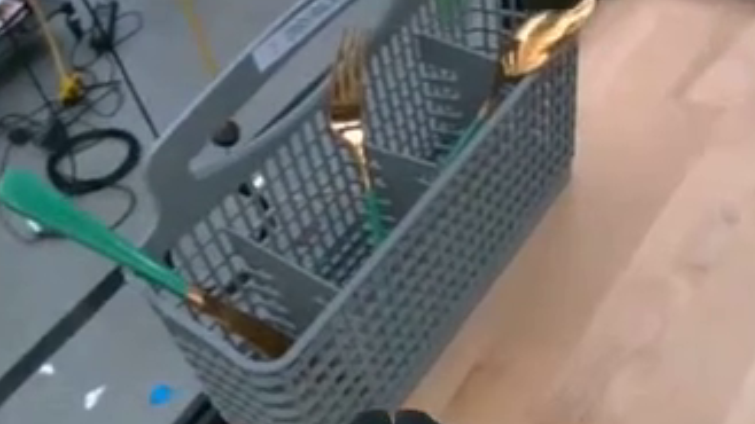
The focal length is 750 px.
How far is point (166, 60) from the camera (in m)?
2.496
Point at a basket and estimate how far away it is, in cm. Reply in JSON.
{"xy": [308, 280], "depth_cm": 38.2}
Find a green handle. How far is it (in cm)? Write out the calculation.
Location: (28, 193)
Opposite edges: (1, 180), (182, 277)
Size in the image = √((182 − 1)² + (277 − 180)²) = 205 px
Actual size ≈ 9.4 cm
Depth = focal length × actual size / size in the image = 750 × 9.4 / 205 = 34.4 cm
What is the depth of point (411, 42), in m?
0.476
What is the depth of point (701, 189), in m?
0.520
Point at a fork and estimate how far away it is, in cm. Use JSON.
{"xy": [349, 72], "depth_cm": 42.7}
